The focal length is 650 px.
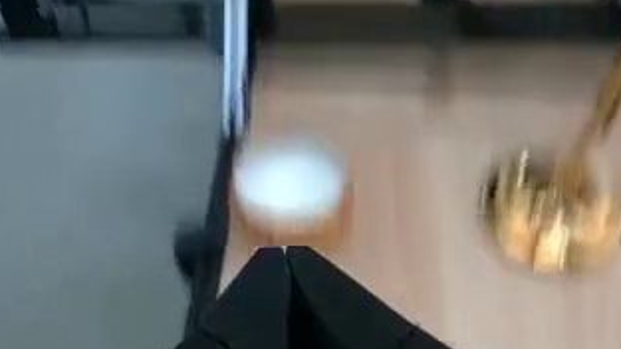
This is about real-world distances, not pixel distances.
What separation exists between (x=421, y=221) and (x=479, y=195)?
34 mm

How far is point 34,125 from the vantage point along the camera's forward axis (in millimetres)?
1607

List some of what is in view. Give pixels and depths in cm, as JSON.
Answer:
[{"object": "tealight", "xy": [290, 185], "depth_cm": 30.5}]

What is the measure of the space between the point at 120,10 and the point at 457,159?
1.434ft

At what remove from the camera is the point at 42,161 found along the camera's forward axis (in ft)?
5.005

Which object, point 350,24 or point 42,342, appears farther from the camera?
point 42,342

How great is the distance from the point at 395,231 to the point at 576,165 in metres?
0.096

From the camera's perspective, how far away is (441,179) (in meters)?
0.350

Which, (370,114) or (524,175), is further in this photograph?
(370,114)

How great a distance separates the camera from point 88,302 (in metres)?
1.286

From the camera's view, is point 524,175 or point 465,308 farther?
point 524,175

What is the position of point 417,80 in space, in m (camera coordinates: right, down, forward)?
(0.096, -0.087, 0.610)

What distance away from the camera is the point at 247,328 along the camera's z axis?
0.243 feet

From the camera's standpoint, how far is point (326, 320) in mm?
79

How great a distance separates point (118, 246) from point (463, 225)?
3.806 feet

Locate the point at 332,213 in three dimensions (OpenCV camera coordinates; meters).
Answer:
(0.009, 0.018, 0.303)

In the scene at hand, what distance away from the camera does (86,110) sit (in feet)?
5.396

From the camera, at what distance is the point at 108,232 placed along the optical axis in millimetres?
1393
